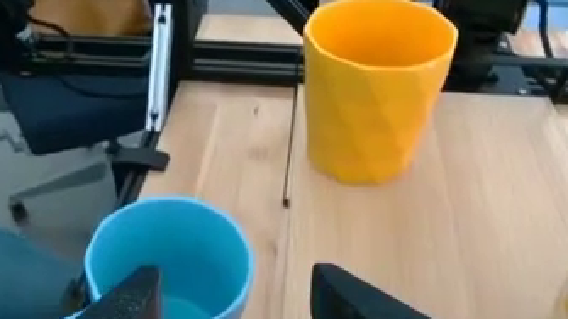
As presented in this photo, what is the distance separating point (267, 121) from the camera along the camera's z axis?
2.198 ft

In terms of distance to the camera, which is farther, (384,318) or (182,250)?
(182,250)

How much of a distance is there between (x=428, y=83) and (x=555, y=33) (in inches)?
23.97

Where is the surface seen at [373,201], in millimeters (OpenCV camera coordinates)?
(57, 28, 375)

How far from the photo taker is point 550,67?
0.733 meters

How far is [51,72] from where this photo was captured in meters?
0.731

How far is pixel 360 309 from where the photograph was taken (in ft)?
0.277

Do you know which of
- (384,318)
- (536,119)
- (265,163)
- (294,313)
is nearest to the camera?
(384,318)

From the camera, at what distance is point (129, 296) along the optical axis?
0.278 feet

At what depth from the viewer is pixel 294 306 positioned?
0.308 metres

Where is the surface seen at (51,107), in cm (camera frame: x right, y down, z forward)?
(-48.4, -10.9, 108.9)

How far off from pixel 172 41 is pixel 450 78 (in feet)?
1.122

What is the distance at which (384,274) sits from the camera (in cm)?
33.2

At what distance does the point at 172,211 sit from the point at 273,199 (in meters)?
0.270

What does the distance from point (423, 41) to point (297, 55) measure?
384 mm

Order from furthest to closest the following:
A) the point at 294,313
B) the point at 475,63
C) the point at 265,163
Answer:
the point at 475,63, the point at 265,163, the point at 294,313

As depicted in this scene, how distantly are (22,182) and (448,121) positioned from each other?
1546 millimetres

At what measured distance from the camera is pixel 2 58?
0.714m

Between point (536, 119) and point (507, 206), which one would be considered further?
point (536, 119)

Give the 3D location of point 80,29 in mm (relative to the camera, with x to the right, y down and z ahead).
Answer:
(-465, -298, 1213)

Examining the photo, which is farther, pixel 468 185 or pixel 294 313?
pixel 468 185

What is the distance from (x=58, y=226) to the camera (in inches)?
60.11
